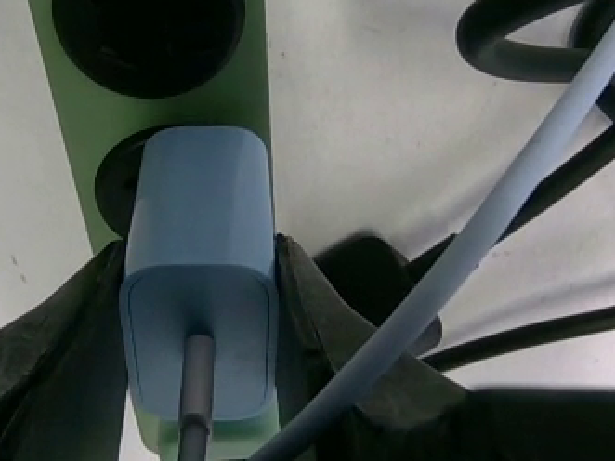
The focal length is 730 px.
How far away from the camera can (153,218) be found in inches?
5.12

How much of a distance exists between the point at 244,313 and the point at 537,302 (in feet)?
0.585

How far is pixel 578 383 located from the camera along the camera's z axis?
11.68 inches

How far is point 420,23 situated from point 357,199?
2.24 inches

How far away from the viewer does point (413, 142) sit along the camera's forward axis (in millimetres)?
204

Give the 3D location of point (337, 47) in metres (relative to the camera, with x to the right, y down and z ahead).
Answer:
(0.007, -0.045, 0.180)

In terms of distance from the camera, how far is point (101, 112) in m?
0.148

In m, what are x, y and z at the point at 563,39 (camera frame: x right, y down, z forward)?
(0.064, -0.048, 0.188)

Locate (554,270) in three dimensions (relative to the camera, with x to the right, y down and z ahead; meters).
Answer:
(0.079, 0.012, 0.249)

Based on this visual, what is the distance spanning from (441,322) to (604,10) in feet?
0.373

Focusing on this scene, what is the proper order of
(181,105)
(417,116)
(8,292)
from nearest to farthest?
(181,105) < (417,116) < (8,292)

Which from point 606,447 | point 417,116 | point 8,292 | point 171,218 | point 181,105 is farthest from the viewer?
point 8,292

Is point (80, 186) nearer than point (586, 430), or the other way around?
point (586, 430)

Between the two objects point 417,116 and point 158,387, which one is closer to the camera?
point 158,387

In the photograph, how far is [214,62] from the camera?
0.467 ft

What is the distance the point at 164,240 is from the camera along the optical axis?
0.409 ft

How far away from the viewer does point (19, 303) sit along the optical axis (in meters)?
0.224

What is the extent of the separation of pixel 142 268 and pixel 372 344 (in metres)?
0.051

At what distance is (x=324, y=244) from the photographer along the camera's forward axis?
8.88 inches

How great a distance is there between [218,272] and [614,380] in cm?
22.5

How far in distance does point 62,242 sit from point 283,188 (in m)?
0.067

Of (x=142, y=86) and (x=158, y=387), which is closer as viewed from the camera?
(x=158, y=387)

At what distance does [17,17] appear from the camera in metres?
0.161
